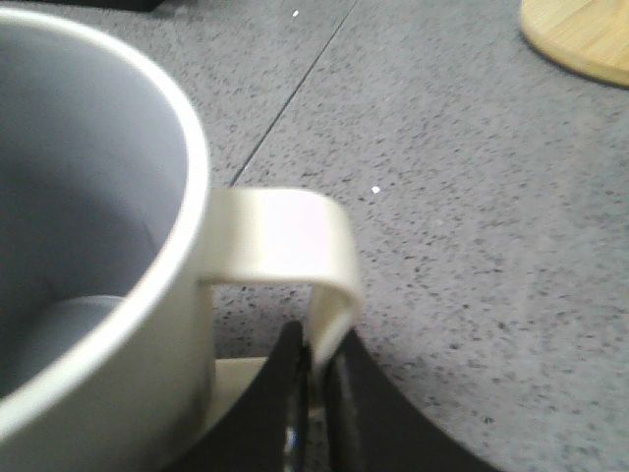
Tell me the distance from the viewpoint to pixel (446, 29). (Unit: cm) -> 32 cm
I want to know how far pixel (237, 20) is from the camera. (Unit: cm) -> 34 cm
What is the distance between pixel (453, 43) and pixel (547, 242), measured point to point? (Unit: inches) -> 6 in
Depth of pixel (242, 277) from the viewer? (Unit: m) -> 0.08 m
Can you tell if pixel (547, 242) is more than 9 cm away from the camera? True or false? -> true
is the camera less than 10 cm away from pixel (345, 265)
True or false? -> true
